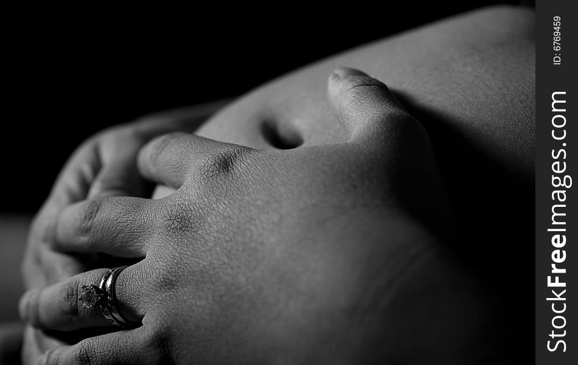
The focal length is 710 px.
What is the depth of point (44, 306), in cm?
29.6
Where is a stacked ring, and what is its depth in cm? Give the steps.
Position in the image: (105, 297)
Edges: (100, 279), (114, 325)
Apparent size = sqrt((114 - 100)^2 + (325 - 279)^2) = 48 px
Real size ≈ 1.8 cm
Depth = focal length * real size / apparent size = 710 * 1.8 / 48 = 26.6 cm
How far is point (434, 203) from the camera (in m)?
0.243
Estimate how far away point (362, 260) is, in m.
0.224
